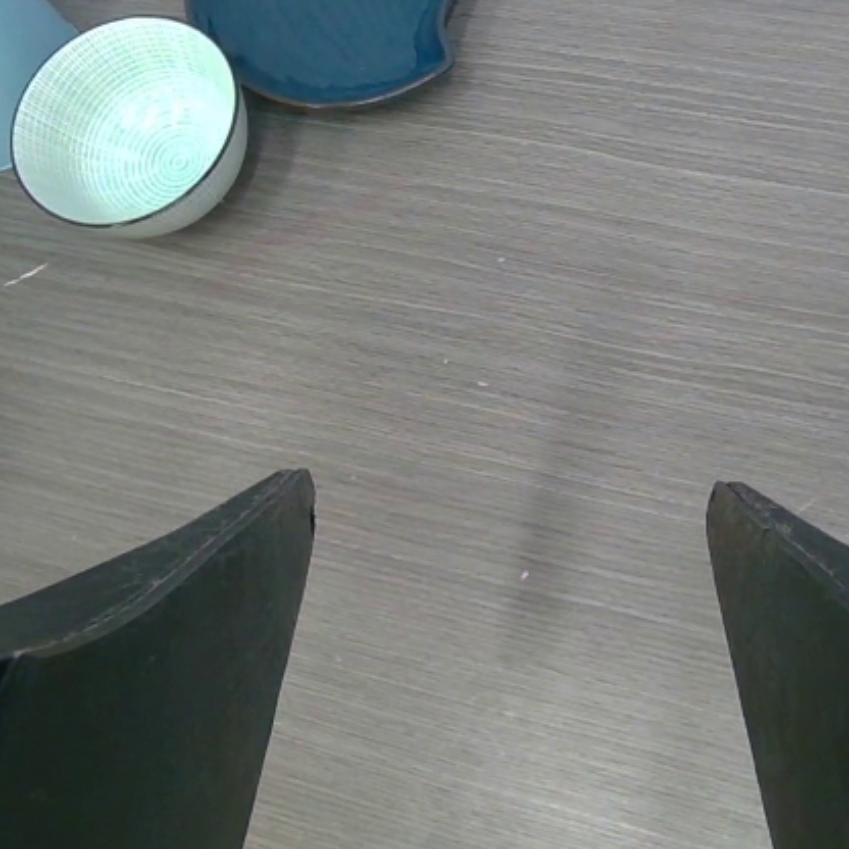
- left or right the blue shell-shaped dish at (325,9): left
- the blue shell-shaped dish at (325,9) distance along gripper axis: 34.8 cm
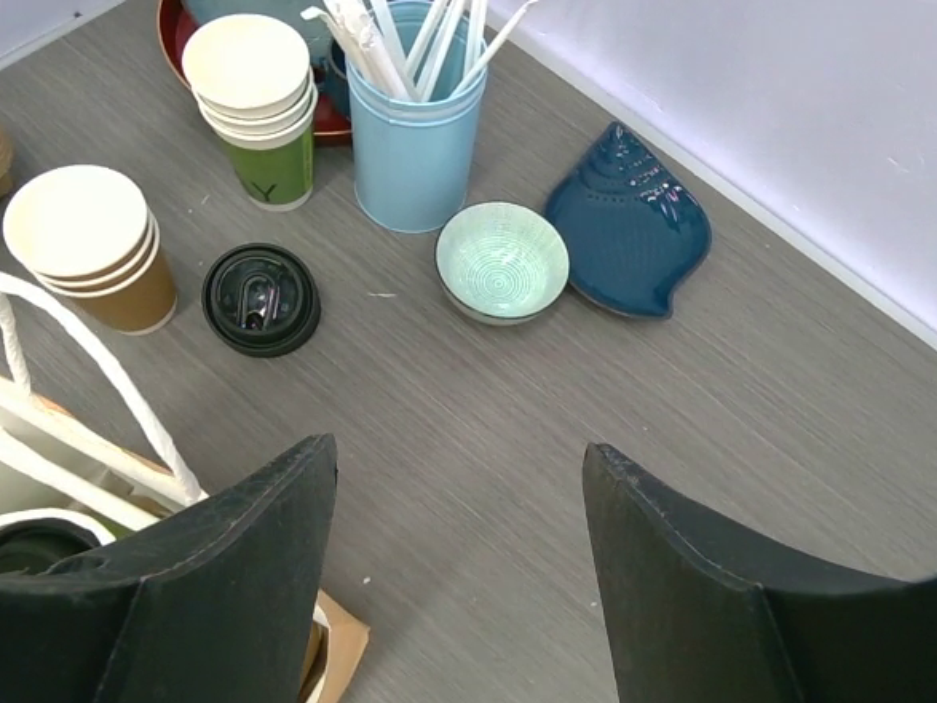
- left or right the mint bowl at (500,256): right
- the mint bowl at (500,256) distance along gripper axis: 35.3 cm
